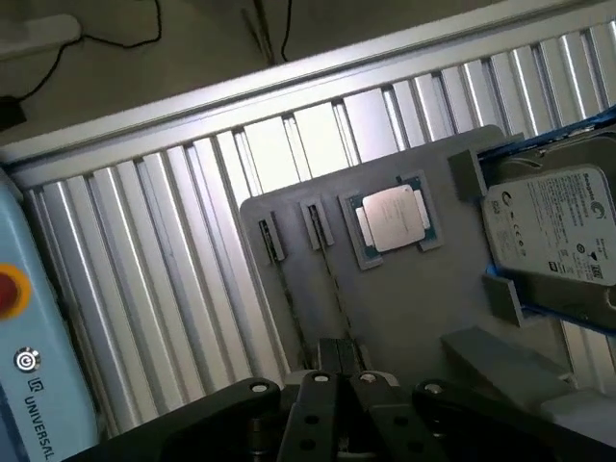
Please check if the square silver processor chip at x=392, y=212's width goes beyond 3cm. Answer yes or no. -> Yes
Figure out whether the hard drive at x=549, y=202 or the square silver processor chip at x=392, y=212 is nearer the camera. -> The hard drive
